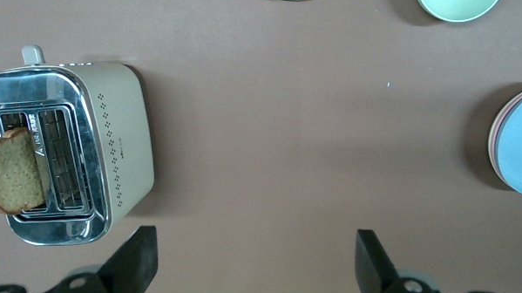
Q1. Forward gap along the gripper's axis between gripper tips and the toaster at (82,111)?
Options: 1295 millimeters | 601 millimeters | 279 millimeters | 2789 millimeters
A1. 279 millimeters

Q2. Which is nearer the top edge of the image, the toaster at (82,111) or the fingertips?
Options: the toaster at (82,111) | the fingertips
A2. the toaster at (82,111)

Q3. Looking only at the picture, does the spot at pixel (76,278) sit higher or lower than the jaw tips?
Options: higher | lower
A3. lower

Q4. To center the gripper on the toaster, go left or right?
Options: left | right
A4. left

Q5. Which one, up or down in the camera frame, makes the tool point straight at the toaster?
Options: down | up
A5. up

